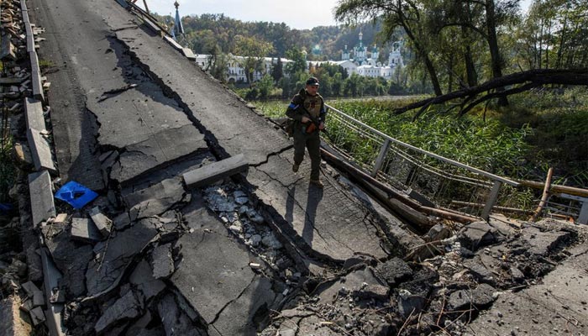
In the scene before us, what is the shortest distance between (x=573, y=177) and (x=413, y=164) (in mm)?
5189

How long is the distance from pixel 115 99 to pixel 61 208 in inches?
130

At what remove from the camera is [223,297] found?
3.55 m

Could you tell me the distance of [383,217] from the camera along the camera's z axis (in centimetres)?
463

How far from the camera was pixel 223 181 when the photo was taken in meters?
5.13

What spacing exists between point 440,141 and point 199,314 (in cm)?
719

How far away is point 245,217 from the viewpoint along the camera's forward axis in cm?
461

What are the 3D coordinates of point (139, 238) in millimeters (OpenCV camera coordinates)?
(-2005, 918, 4270)

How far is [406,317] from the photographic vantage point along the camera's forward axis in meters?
2.99

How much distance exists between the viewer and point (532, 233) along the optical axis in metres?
3.79

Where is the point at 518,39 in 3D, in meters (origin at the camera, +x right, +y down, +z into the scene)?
(14.26, -8.18, 20.95)

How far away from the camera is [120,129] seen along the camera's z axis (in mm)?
6332

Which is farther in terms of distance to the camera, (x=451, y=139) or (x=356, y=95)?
(x=356, y=95)

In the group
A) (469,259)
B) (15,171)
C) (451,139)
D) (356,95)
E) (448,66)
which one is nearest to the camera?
(469,259)

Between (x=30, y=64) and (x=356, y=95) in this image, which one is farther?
(x=356, y=95)

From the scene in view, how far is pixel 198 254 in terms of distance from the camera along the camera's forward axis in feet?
13.2

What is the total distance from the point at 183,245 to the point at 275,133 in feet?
9.84

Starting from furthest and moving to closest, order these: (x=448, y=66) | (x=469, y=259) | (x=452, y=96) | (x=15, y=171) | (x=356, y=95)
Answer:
(x=356, y=95) → (x=448, y=66) → (x=452, y=96) → (x=15, y=171) → (x=469, y=259)

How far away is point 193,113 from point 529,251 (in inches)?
238

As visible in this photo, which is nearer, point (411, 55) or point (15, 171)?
point (15, 171)

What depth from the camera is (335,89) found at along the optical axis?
71688 millimetres

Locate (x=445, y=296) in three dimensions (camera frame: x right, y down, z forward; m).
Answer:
(1.43, 1.20, 3.10)

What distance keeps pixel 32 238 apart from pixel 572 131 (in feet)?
44.6
